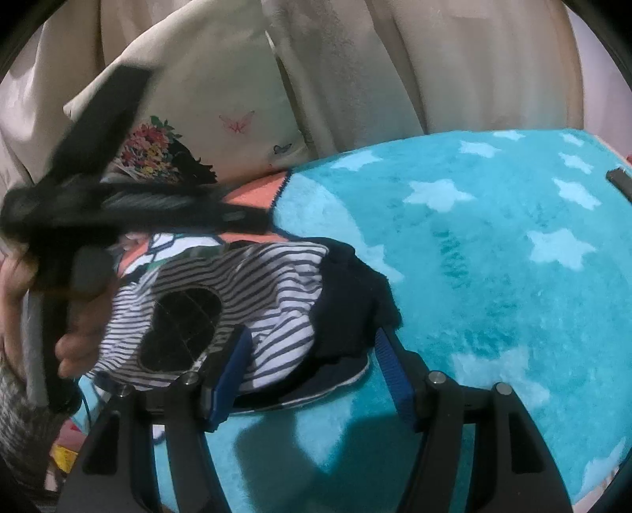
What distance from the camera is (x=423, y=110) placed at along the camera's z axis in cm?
27.2

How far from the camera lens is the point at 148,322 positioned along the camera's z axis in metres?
0.202

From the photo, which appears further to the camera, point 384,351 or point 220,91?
point 220,91

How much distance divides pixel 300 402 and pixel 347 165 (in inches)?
10.10

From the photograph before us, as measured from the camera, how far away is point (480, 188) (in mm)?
175

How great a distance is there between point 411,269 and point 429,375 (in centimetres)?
9.2

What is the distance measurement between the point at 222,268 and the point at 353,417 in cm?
15.1

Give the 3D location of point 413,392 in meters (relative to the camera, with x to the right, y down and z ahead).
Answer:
(0.033, 0.042, 0.068)

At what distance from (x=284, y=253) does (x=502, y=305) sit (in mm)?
145

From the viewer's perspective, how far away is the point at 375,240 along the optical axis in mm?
184

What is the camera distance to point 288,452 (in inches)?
4.07

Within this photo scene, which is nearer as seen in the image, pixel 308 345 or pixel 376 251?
pixel 308 345

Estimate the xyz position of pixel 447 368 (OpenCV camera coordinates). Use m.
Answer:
(0.067, 0.052, 0.102)

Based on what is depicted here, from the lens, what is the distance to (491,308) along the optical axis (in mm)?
109

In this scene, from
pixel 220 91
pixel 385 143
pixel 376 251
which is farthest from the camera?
pixel 385 143

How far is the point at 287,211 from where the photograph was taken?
0.256 m

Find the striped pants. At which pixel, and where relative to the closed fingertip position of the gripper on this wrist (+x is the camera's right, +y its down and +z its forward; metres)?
(277,300), offset (-0.025, -0.014, 0.028)

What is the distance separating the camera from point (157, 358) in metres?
0.166
